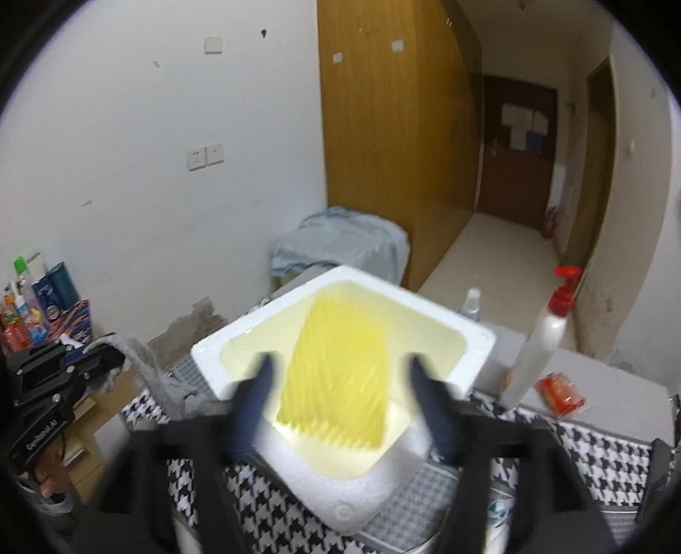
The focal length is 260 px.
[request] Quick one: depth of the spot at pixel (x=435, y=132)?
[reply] 4.1 ft
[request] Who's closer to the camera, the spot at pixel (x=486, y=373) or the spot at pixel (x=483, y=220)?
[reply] the spot at pixel (x=486, y=373)
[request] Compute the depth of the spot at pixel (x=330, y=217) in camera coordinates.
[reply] 5.0 ft
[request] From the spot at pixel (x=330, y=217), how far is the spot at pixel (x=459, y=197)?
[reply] 4.6 ft
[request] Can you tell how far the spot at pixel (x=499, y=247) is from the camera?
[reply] 7.7 ft
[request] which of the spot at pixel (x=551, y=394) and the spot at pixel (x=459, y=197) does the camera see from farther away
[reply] the spot at pixel (x=459, y=197)
